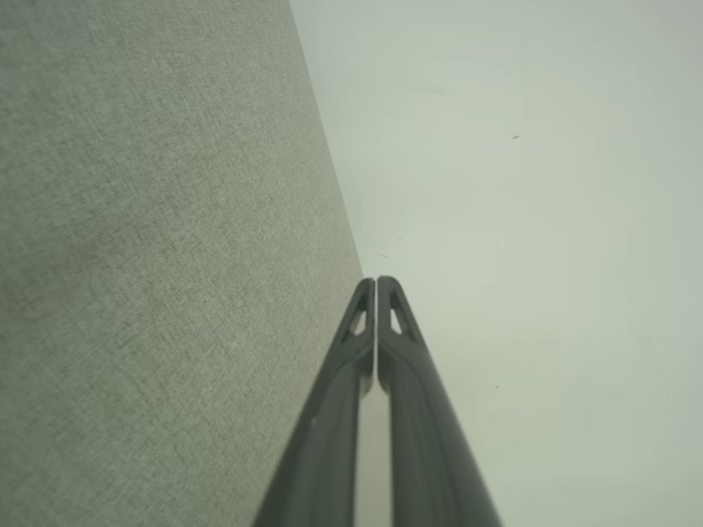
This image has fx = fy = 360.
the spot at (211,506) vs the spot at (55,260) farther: The spot at (211,506)
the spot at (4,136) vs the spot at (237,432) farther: The spot at (237,432)
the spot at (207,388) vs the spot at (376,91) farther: The spot at (376,91)
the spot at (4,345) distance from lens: 0.12 m
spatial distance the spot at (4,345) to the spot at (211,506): 0.14 m
